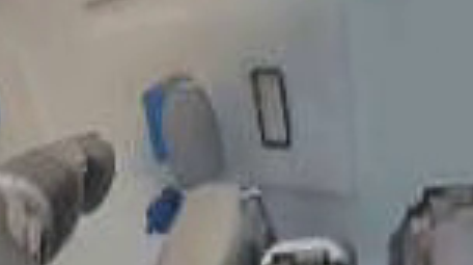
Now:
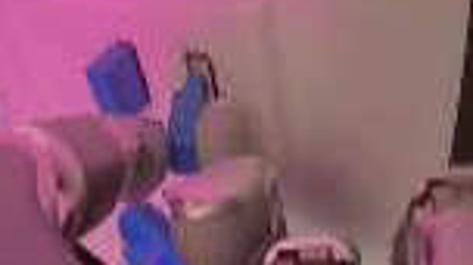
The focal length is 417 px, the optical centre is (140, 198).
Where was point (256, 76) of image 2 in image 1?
[327, 82]
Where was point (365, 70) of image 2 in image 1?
[432, 57]
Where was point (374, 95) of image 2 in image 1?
[441, 80]
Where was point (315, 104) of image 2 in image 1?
[384, 104]
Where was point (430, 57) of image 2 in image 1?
out of view
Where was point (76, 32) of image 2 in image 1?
[115, 80]
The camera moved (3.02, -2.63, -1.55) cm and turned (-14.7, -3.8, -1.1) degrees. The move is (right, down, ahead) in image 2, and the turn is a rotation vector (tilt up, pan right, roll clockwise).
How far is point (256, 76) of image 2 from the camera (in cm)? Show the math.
Same point in image 1: (327, 82)
Lens distortion: too large to triangulate
Depth ≈ 11.6 cm
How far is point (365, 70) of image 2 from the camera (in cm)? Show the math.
Same point in image 1: (432, 57)
Lens distortion: too large to triangulate
Depth ≈ 9.5 cm
